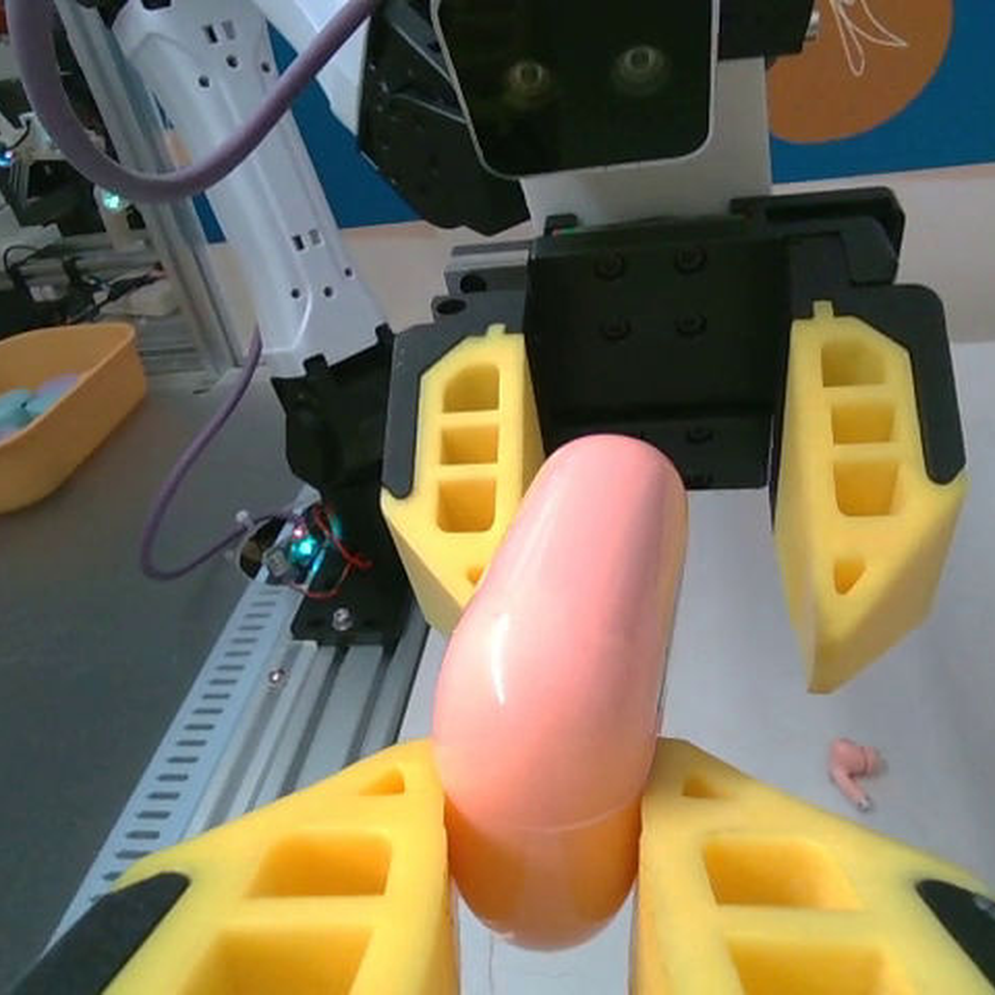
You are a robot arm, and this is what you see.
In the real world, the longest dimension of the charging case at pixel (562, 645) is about 5.4 cm.
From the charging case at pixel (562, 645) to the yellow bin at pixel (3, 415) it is 84.5 cm.
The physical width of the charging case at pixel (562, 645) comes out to 2.1 cm.
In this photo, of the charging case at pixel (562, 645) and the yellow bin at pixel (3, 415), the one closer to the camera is the charging case.
